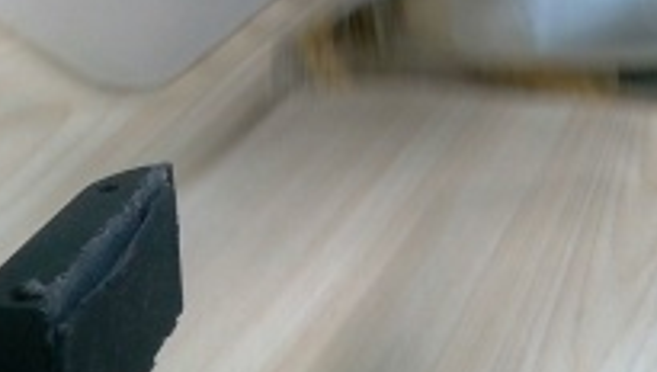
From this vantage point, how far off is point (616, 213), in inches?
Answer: I'd estimate 8.9 in.
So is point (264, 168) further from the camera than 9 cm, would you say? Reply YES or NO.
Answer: YES
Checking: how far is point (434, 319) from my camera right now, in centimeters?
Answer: About 19.1 cm.
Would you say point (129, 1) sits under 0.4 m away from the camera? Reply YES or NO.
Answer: YES
